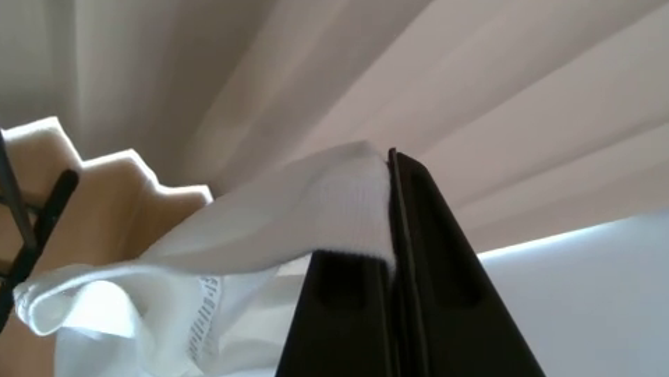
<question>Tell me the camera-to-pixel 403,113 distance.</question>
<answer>74.0 cm, roughly.</answer>
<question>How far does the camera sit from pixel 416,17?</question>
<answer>Maybe 56.4 cm.</answer>
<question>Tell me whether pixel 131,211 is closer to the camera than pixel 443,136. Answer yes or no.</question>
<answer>no</answer>
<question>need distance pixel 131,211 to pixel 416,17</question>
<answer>About 93.3 cm, straight-line.</answer>
